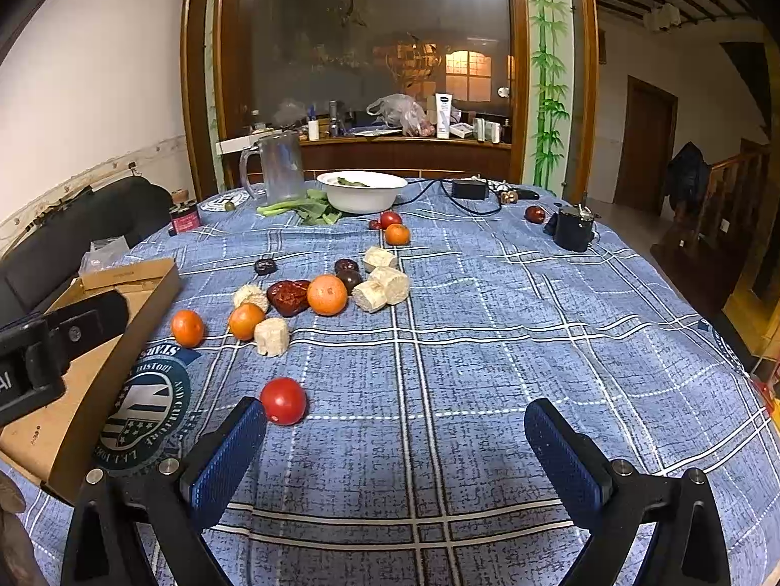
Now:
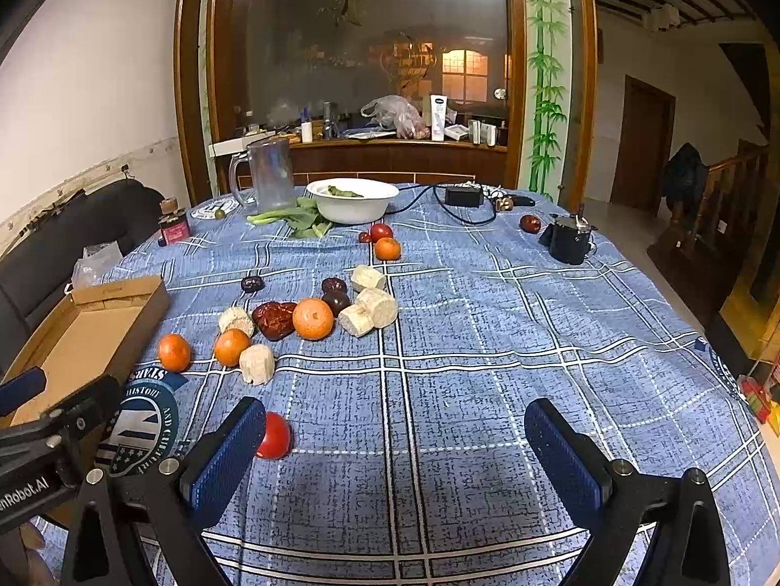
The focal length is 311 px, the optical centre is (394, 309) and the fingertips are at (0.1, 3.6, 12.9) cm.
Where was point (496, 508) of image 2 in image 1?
[514, 470]
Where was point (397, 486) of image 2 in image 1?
[414, 449]
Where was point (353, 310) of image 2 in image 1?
[367, 285]
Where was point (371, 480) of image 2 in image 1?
[387, 444]
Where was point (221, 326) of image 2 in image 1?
[236, 302]
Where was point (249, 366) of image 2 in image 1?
[264, 337]
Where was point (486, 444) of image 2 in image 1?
[500, 409]
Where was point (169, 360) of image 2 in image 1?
[182, 334]
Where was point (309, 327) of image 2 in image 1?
[323, 302]
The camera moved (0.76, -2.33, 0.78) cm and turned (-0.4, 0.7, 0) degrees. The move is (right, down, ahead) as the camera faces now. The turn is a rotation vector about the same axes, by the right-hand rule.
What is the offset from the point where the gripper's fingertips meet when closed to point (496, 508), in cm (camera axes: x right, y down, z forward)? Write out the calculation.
In image 1: (514, 470)
Lens distortion: too large to triangulate
Estimated depth: about 14.3 cm
Right of the camera: about 5.8 cm
Down from the camera: about 11.3 cm
From the fingertips = (right, down, depth) - fingertips = (5.8, 11.3, 14.3) - (0.1, 3.6, 12.9) = (5.7, 7.7, 1.4) cm
Between the fingers? no
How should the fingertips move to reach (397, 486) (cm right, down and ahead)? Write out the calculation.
In image 1: (414, 449)
Lens distortion: too large to triangulate
Estimated depth: about 16.1 cm
Right of the camera: about 0.2 cm
Down from the camera: about 10.4 cm
From the fingertips = (right, down, depth) - fingertips = (0.2, 10.4, 16.1) - (0.1, 3.6, 12.9) = (0.1, 6.8, 3.2) cm
Between the fingers? no
